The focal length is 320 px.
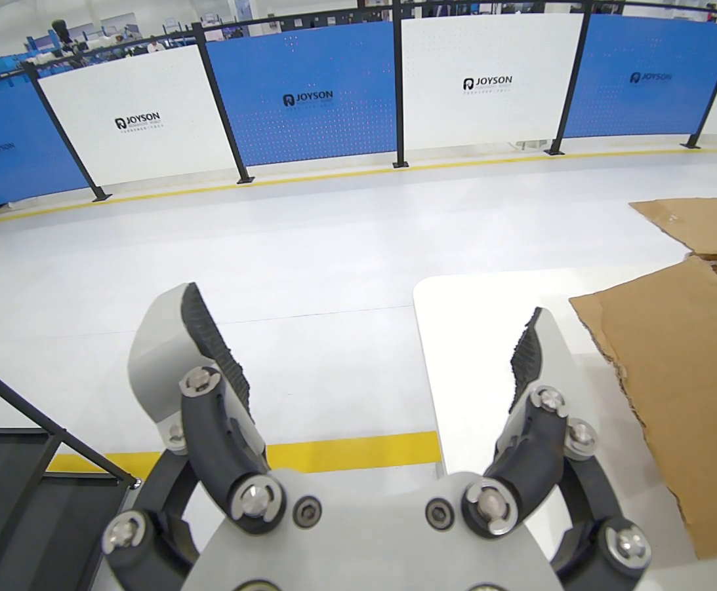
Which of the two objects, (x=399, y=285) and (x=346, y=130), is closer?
(x=399, y=285)

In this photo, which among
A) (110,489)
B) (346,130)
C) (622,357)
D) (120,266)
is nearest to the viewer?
(622,357)

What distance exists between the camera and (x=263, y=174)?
2.68 m

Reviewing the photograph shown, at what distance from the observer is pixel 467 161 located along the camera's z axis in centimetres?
258.2

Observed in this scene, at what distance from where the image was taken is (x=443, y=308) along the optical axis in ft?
1.53

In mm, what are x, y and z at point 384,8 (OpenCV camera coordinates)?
(174, -1946, 2018)

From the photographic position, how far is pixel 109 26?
5.39m

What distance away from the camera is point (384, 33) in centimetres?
208.0

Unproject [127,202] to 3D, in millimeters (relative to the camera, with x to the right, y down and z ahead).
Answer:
(-1878, -759, 2525)

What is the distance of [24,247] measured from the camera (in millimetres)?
2142

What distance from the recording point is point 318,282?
5.275 feet

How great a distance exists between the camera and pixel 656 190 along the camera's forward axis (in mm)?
2003

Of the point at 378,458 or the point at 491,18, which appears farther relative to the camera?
the point at 491,18

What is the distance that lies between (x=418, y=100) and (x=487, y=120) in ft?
1.96

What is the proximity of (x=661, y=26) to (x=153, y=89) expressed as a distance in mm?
3768

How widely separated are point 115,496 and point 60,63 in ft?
9.54

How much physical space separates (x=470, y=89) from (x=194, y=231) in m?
2.26

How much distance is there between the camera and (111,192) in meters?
2.65

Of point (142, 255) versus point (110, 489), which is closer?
point (110, 489)

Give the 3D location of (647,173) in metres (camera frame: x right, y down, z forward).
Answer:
(2.216, -0.940, 2.208)

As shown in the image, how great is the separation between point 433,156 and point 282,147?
1269mm

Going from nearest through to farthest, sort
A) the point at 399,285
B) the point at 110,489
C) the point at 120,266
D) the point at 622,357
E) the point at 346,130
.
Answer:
1. the point at 622,357
2. the point at 110,489
3. the point at 399,285
4. the point at 120,266
5. the point at 346,130

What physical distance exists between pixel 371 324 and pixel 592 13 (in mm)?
2744
